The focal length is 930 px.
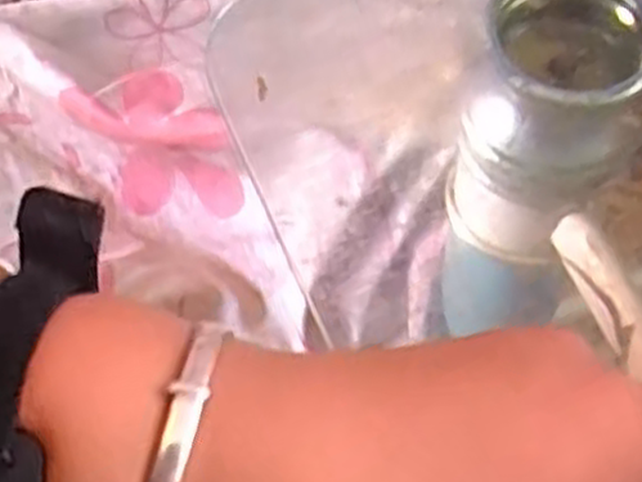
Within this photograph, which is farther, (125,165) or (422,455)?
(125,165)

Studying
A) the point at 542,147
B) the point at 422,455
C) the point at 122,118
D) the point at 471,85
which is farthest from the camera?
the point at 122,118

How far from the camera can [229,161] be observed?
610mm

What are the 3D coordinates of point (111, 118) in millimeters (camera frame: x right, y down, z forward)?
(-136, -79, 613)

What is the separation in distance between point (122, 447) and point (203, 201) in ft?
1.524

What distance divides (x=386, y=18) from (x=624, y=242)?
11.14 inches

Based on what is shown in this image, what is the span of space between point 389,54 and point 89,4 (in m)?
0.226

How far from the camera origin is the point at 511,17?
401 mm

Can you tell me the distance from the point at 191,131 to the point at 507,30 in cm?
25.5

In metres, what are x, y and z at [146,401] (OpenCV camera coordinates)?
(-0.035, 0.032, 0.190)

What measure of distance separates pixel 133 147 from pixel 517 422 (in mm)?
495

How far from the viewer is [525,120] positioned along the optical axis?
0.391 meters

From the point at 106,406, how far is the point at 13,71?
1.693ft

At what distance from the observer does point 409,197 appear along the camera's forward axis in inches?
21.82

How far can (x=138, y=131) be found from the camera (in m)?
0.612

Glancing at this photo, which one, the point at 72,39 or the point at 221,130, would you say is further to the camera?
the point at 72,39

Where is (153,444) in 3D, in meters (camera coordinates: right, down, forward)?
(-0.033, 0.040, 0.187)

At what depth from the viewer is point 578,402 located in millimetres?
192

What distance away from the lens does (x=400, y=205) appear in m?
0.557

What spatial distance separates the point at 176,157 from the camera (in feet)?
2.071

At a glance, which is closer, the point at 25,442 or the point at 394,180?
the point at 25,442

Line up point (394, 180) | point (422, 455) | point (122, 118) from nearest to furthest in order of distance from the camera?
point (422, 455)
point (394, 180)
point (122, 118)

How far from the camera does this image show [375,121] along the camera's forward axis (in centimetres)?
57.0
